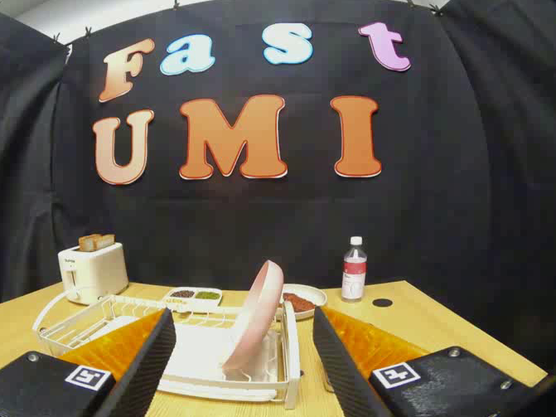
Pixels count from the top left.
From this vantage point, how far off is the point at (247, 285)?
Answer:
0.860 meters
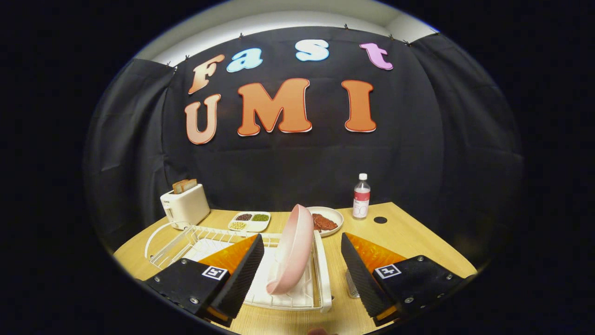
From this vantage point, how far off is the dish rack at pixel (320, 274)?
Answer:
0.173 meters
